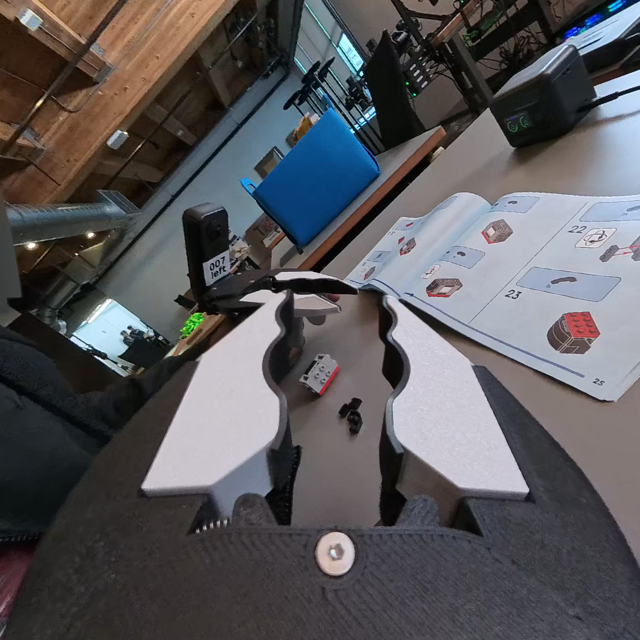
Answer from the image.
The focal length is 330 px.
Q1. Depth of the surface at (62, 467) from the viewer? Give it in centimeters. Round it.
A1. 26 cm

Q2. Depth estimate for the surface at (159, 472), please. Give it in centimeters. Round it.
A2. 7 cm

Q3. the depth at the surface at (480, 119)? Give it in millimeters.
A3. 550 mm

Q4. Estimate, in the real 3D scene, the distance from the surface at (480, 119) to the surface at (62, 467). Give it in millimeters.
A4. 705 mm

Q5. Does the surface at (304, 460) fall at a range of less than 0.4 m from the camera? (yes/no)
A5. yes

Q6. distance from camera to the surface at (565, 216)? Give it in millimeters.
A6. 219 mm

